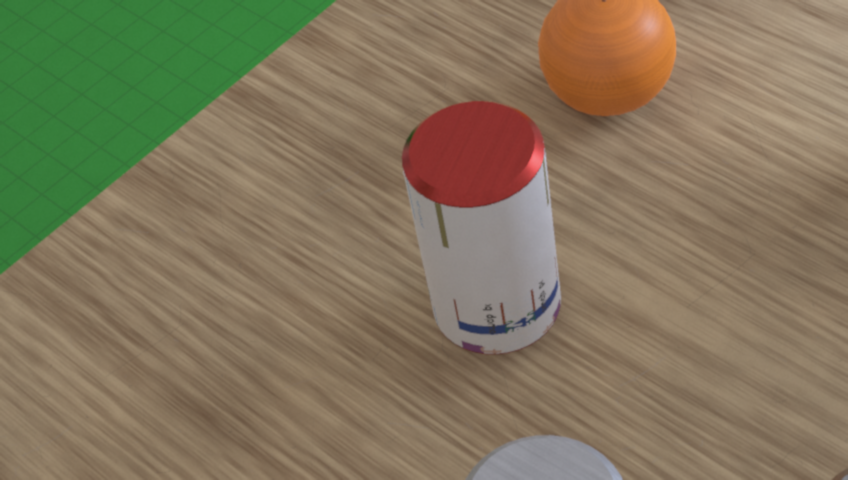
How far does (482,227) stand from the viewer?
699 mm

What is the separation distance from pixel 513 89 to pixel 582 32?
0.270 ft

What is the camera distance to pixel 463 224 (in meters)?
0.698

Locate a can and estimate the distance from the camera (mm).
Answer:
(484,225), 698 mm

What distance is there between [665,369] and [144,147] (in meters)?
1.351

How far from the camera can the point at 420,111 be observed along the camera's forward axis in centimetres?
89.8

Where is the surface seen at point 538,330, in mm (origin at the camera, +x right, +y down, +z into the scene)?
(57, 45, 771)

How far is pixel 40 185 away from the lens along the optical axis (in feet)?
6.526

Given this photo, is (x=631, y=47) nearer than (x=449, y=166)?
No

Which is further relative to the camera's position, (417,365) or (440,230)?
(417,365)

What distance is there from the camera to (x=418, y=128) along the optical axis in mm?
718

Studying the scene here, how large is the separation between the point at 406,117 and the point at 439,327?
6.27 inches

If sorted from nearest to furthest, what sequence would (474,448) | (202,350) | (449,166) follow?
(449,166)
(474,448)
(202,350)

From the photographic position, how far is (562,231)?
0.825 metres

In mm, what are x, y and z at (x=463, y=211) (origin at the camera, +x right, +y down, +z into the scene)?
(18, -13, 691)

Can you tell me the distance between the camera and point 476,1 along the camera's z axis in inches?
37.49

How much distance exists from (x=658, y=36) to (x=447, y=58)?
0.145m

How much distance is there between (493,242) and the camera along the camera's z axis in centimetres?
70.8
